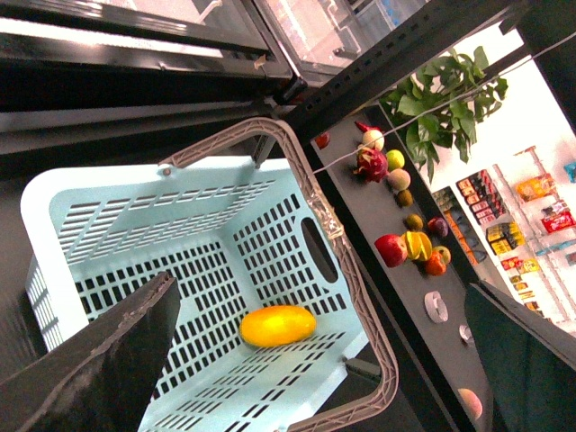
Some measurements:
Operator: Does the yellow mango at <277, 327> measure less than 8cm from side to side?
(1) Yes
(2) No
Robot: 1
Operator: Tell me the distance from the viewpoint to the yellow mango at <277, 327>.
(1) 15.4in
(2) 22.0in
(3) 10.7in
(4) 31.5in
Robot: 2
